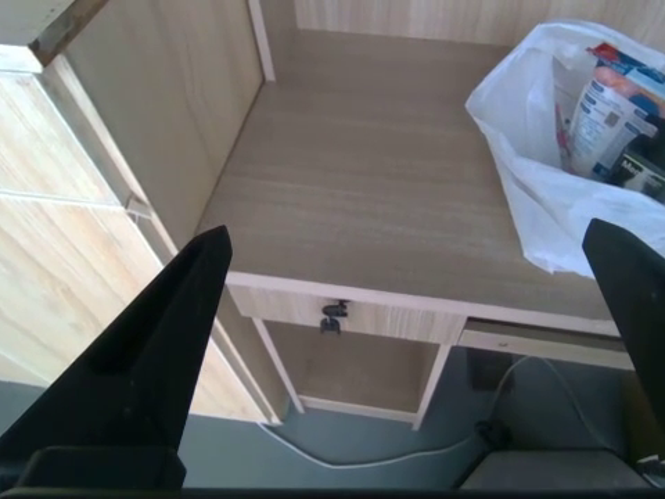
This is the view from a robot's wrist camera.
front-most of the small lock seen at (x=331, y=316), the spot at (x=50, y=167) = The spot at (x=50, y=167)
the spot at (x=50, y=167) to the spot at (x=75, y=89) dist = 80 mm
the spot at (x=579, y=191) depth value = 414 mm
3D distance between the spot at (x=345, y=75) and the small lock seen at (x=331, y=316) = 363 mm
the spot at (x=563, y=103) depth (from camera) = 578 mm
viewer distance to the spot at (x=345, y=75) = 677 mm
3D distance between the spot at (x=356, y=341) and the spot at (x=579, y=191) = 714 mm
d(the spot at (x=306, y=420), the spot at (x=563, y=103)) = 833 mm
